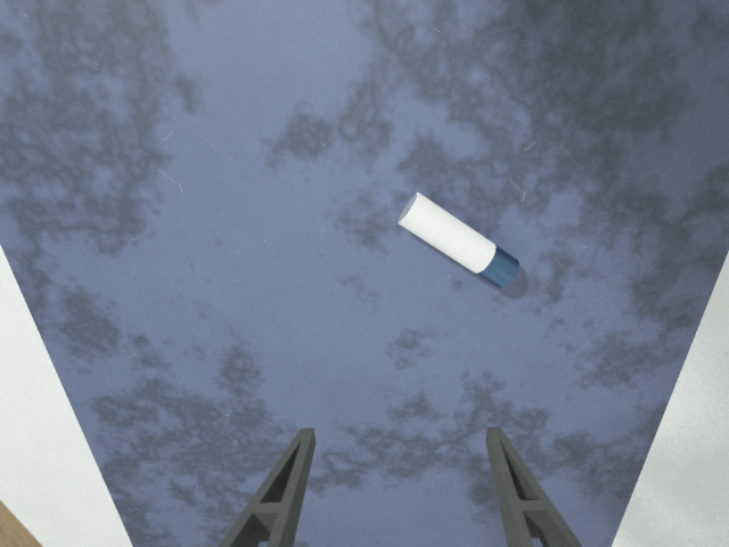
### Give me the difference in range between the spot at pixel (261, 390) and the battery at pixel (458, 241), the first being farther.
2.9 inches

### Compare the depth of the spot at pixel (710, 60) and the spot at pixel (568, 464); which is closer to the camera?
the spot at pixel (710, 60)

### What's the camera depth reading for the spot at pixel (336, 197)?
8.0 inches

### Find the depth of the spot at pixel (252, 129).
7.6 inches

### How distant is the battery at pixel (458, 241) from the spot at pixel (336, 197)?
2.6 inches

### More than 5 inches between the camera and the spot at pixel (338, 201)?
yes

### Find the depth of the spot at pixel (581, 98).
6.7 inches

